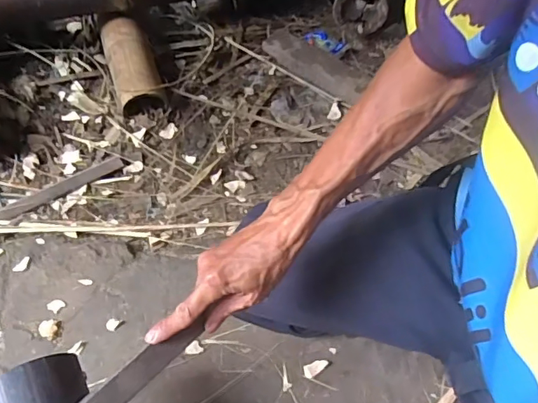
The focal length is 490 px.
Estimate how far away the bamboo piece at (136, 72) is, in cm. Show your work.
Edge pixels: (114, 16), (145, 109)
Actual size: about 16.6 cm
Apparent size = sqrt((145 - 114)^2 + (109 - 16)^2) = 98 px
Distance from the camera = focal length * actual size / apparent size = 490 * 16.6 / 98 = 83.0 cm
